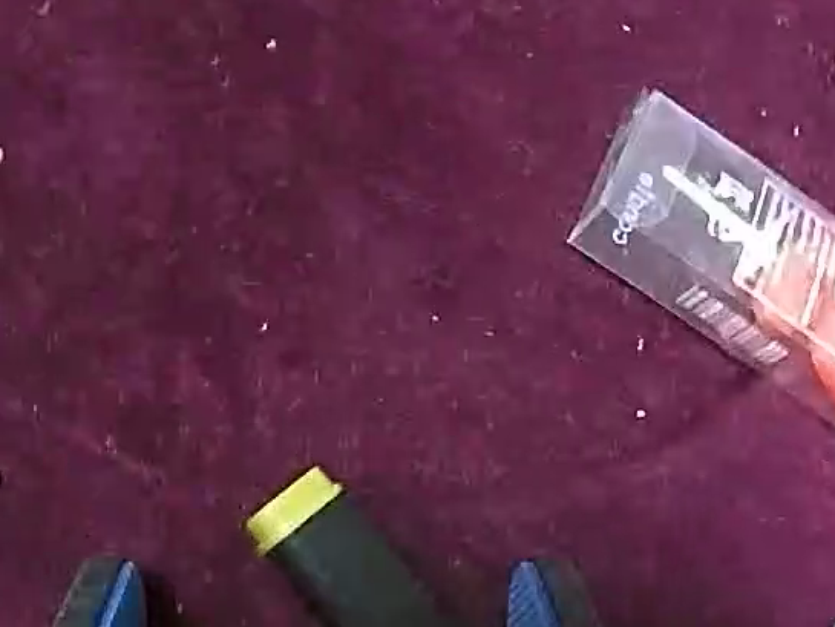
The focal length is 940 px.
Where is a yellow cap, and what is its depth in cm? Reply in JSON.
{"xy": [308, 494], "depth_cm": 12.4}
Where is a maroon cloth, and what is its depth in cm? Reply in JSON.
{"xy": [103, 29], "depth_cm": 15.0}
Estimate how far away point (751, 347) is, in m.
0.148
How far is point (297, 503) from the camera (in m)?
0.124
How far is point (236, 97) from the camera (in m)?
0.150
